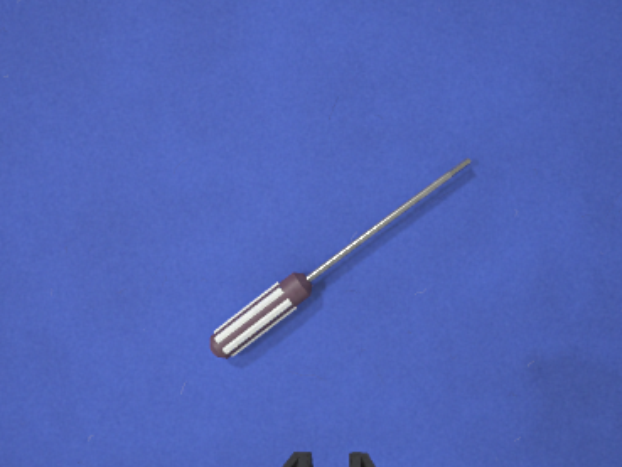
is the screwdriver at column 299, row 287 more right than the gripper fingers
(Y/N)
N

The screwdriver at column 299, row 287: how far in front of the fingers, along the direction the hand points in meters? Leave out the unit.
0.102

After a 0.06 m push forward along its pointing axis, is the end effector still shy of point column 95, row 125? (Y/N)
Y

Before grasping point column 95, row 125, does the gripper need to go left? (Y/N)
Y

